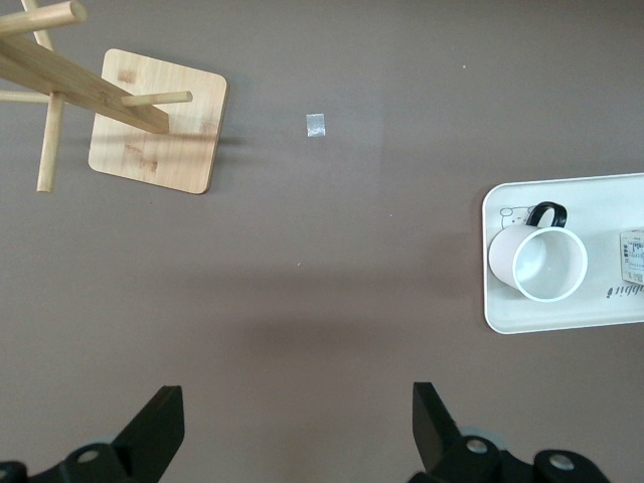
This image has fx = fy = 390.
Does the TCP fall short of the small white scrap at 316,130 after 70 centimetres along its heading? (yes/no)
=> no
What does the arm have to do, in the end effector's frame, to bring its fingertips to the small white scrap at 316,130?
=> left by 0.2 centimetres, up by 18.7 centimetres, forward by 38.6 centimetres
